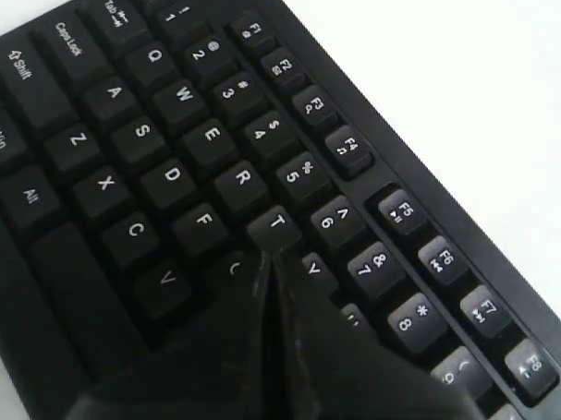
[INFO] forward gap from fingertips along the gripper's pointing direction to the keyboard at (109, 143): 2 inches
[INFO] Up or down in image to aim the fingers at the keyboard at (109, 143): Up
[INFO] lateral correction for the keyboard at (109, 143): Left 2 inches
